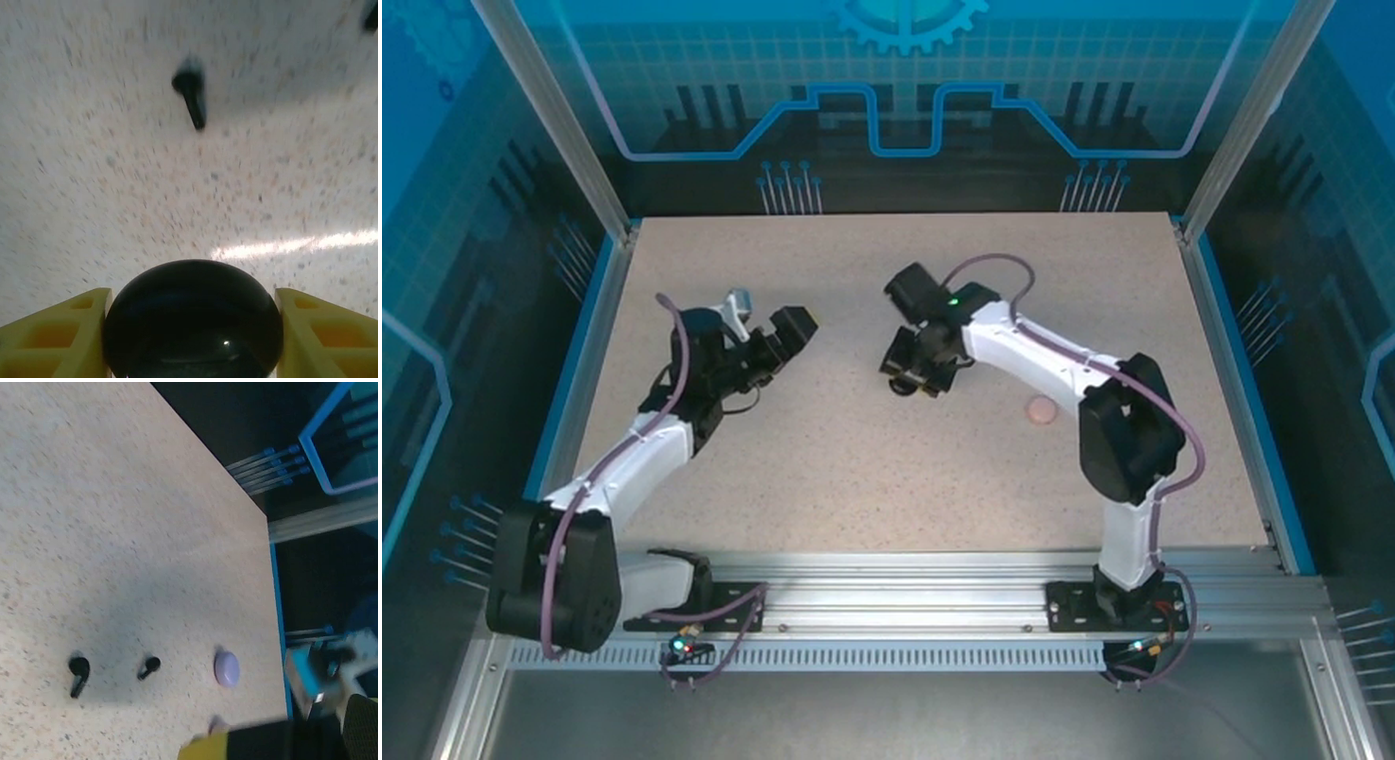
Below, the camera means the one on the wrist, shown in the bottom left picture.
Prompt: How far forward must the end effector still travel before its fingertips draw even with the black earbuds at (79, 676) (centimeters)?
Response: 16.5 cm.

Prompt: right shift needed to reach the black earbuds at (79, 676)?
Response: No.

